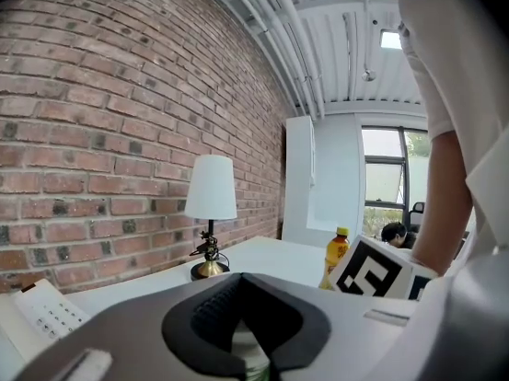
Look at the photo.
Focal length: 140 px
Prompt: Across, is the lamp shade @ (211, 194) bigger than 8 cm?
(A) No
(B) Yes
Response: B

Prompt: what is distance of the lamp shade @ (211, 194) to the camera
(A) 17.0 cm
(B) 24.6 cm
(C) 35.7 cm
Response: C

